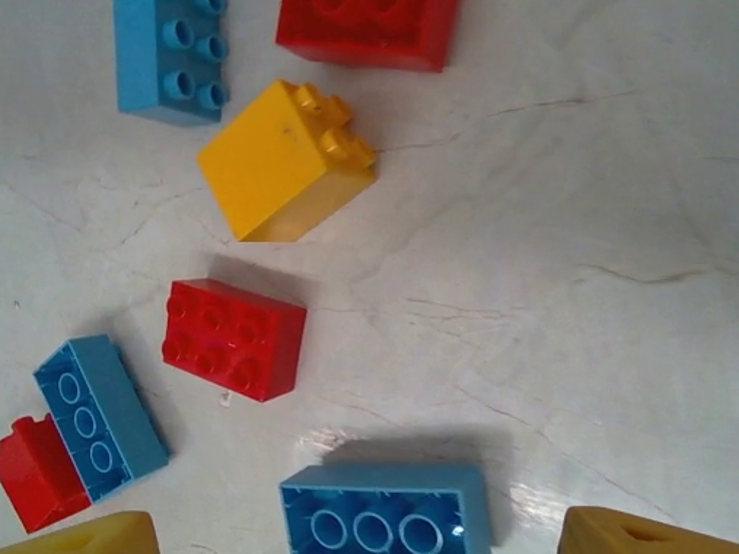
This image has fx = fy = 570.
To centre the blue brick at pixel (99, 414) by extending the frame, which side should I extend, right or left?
left
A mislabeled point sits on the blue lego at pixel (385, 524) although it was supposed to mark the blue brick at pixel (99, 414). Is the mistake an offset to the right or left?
right
